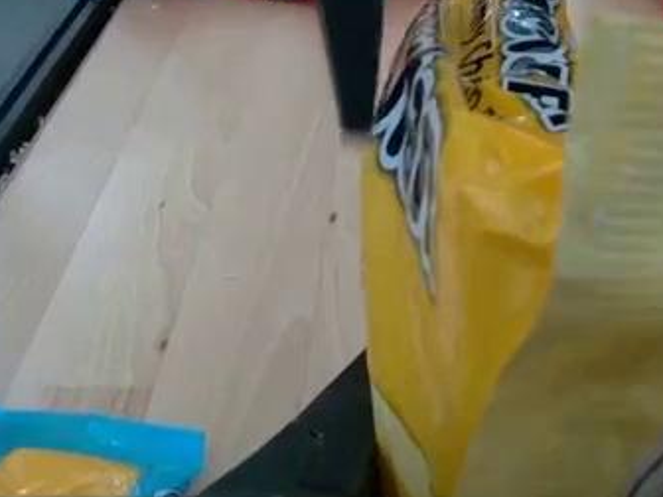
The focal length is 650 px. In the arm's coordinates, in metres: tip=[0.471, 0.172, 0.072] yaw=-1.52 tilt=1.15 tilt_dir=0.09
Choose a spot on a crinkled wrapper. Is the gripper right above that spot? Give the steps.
Crinkled wrapper: pixel (563, 247)
Where the gripper would land: (463, 377)
Offset right in the picture ≈ 0.007 m
Offset up in the picture ≈ -0.026 m, after correcting for the viewing angle (in raw pixels, the point is above the landing spot)
Picture right, in the arm's axes = (cos(yaw), sin(yaw)) = (cos(-1.52), sin(-1.52)) = (0.051, -0.999)
Picture up, in the arm's axes = (-sin(yaw), cos(yaw)) = (0.999, 0.051)
Move = offset right × picture right + offset up × picture up = 0.007 × (0.051, -0.999) + (-0.026) × (0.999, 0.051) = (-0.026, -0.008) m
Target = tip + move = (0.471, 0.172) + (-0.026, -0.008) = (0.445, 0.164) m
Distance to move = √((-0.026)² + (-0.008)²) = 0.027 m
Lined up (within 0.02 m)? 0.027 ≥ 0.02, so no
